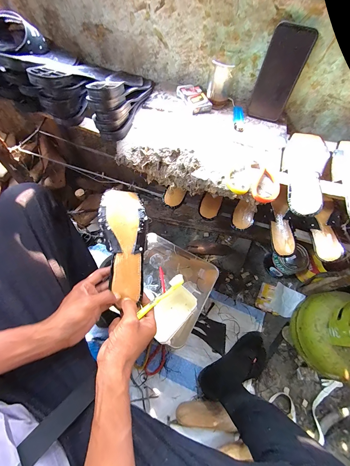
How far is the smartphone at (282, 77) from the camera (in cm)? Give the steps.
Edge pixels: (300, 25), (256, 118)
Actual size parallel to the image plane: about 22.1 cm
Apparent size = sqrt((300 - 256)^2 + (118 - 25)^2) = 103 px
Focal length: about 220 px
Distance from the camera = focal length * actual size / apparent size = 220 * 22.1 / 103 = 47.2 cm
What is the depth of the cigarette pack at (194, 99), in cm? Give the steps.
Edge pixels: (182, 85), (206, 112)
Actual size parallel to the image plane: about 8.9 cm
Apparent size = sqrt((206 - 182)^2 + (112 - 85)^2) = 36 px
Distance from the camera = focal length * actual size / apparent size = 220 * 8.9 / 36 = 54.4 cm
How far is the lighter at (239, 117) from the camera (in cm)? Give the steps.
Edge pixels: (239, 106), (238, 131)
Actual size parallel to the image plane: about 6.0 cm
Apparent size = sqrt((239 - 238)^2 + (131 - 106)^2) = 25 px
Distance from the camera = focal length * actual size / apparent size = 220 * 6.0 / 25 = 52.8 cm
